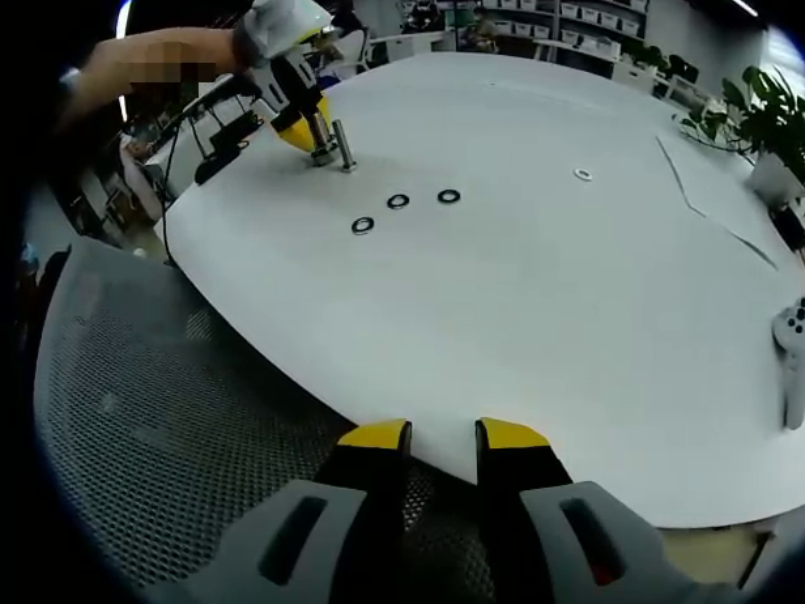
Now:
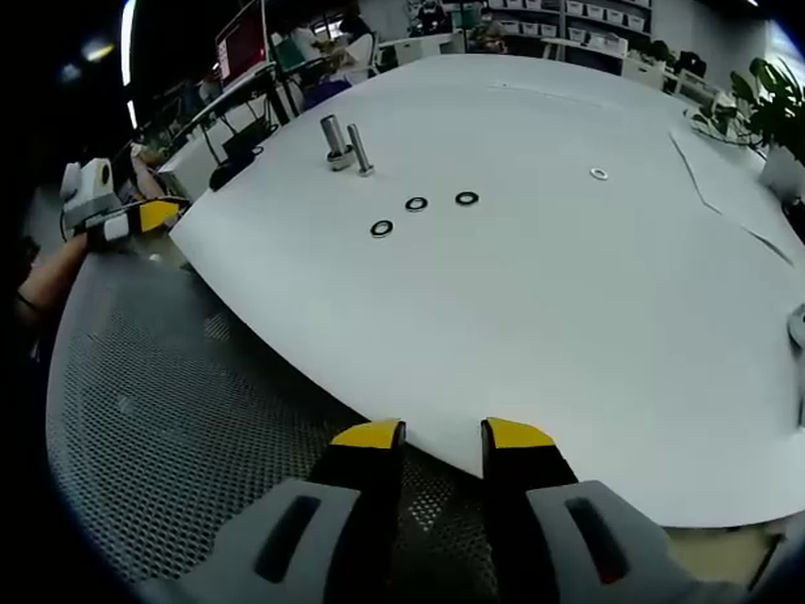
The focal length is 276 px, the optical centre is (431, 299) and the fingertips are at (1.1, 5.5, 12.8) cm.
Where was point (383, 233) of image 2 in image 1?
[365, 230]
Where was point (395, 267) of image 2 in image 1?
[378, 265]
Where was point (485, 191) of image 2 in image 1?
[468, 189]
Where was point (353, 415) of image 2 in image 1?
[341, 420]
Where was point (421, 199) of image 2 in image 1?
[403, 196]
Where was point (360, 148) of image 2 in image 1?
[344, 144]
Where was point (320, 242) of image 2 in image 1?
[303, 239]
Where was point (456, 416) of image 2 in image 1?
[449, 417]
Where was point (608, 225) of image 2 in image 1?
[592, 227]
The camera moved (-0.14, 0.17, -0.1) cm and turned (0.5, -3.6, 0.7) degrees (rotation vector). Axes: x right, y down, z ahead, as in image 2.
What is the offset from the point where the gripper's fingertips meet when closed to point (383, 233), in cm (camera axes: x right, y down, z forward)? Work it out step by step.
Match in image 1: (365, 230)
Lens distortion: small
Without the rotation = (365, 230) rotated by (-0.5, 3.6, -0.7) degrees = (382, 234)
Shift in x = 382 - 383 = -1 px, too small to triangulate
Estimated depth ≈ 21.5 cm
Right of the camera ≈ -3.8 cm
Down from the camera ≈ -5.3 cm
Offset = (right, down, depth) - fingertips = (-3.8, -5.3, 21.5) - (1.1, 5.5, 12.8) = (-4.9, -10.8, 8.7) cm
Would the fingertips close on that exact spot? no
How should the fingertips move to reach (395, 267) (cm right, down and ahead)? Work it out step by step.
Match in image 1: (378, 265)
Lens distortion: small
Without the rotation = (378, 265) rotated by (-0.5, 3.6, -0.7) degrees = (395, 268)
Shift in y = 268 - 267 = 1 px, too small to triangulate
Estimated depth ≈ 19.4 cm
Right of the camera = (x - centre x) * depth / focal length = (395 - 431) * 19.4 / 276 = -2.5 cm
Down from the camera = (y - centre y) * depth / focal length = (267 - 299) * 19.4 / 276 = -2.2 cm
Offset = (right, down, depth) - fingertips = (-2.5, -2.2, 19.4) - (1.1, 5.5, 12.8) = (-3.6, -7.7, 6.6) cm
Would the fingertips close on that exact spot? no
